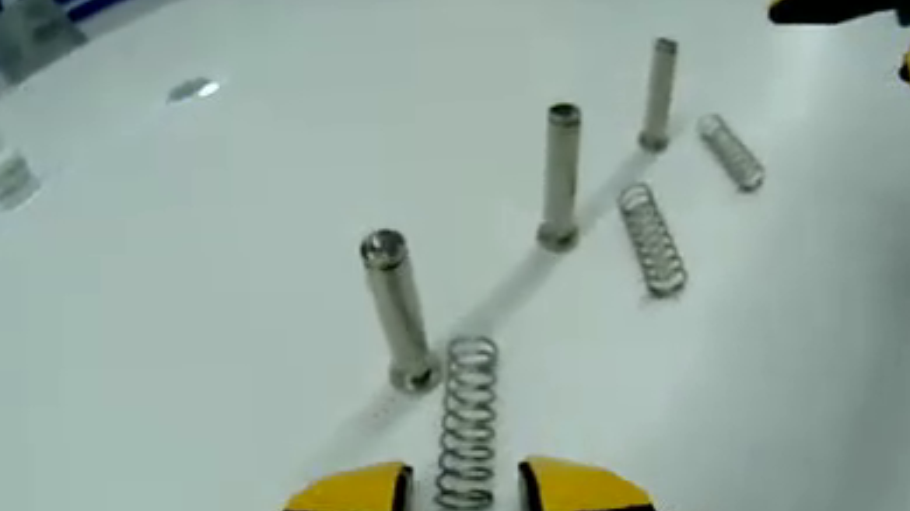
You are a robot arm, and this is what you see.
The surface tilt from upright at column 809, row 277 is 90°.
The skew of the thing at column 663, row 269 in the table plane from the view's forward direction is 5°.
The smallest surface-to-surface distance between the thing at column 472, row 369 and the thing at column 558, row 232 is 2 inches.
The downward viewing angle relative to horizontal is 44°.
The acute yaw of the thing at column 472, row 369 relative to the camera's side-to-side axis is 87°.
